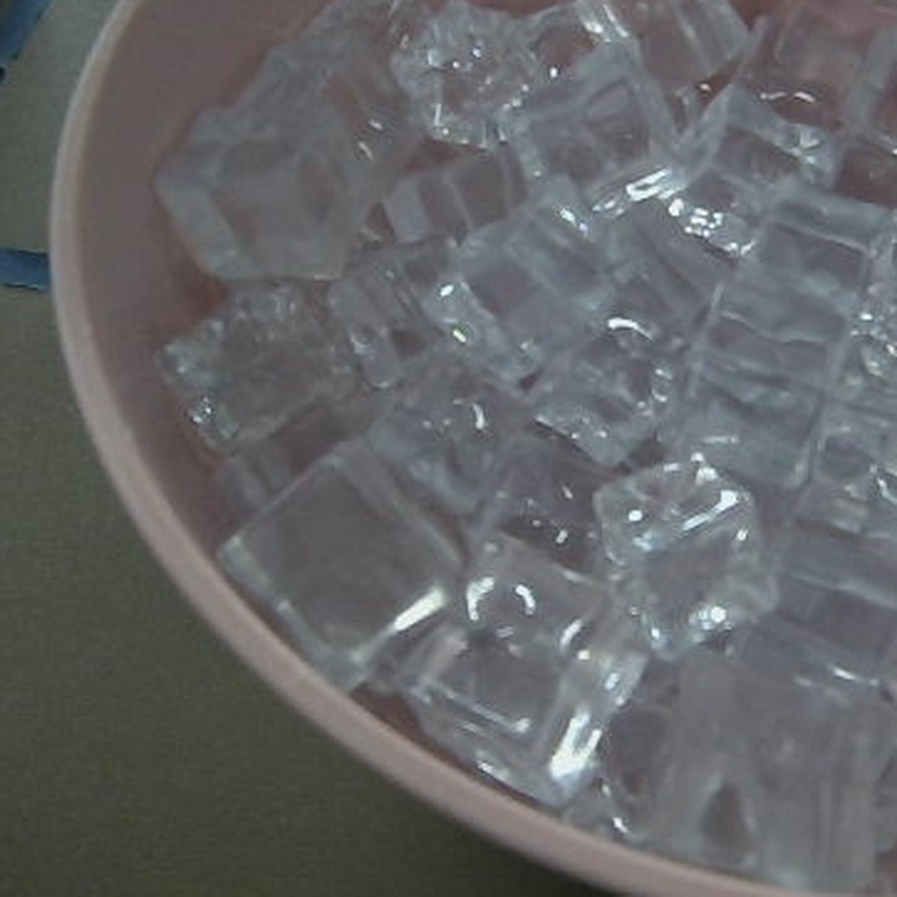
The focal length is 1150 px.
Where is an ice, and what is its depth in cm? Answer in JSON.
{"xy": [350, 568], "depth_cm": 14.9}
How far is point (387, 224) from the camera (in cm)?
19.1
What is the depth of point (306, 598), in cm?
14.3
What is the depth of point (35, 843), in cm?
18.9
